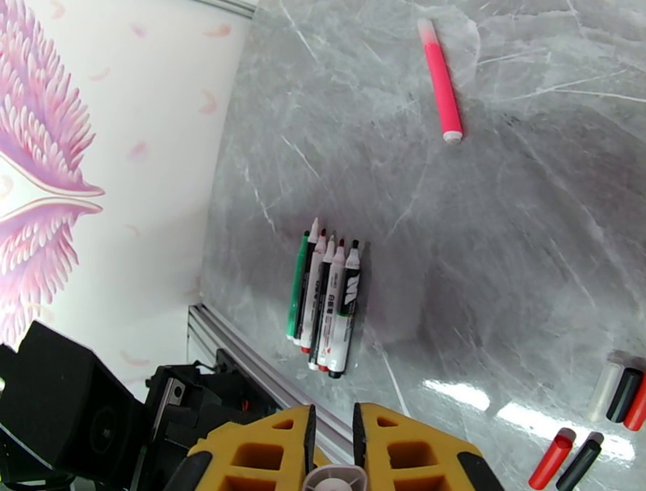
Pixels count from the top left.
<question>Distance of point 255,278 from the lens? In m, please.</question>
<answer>Approximately 0.478 m.</answer>
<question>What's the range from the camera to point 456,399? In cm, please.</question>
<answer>I'd estimate 22.3 cm.</answer>
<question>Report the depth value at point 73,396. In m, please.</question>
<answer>It's 0.064 m away.</answer>
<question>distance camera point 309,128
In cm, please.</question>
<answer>About 40.0 cm.</answer>
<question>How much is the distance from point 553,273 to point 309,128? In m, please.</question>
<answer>It's about 0.319 m.</answer>
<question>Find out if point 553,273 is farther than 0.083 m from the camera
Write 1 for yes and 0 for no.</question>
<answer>1</answer>
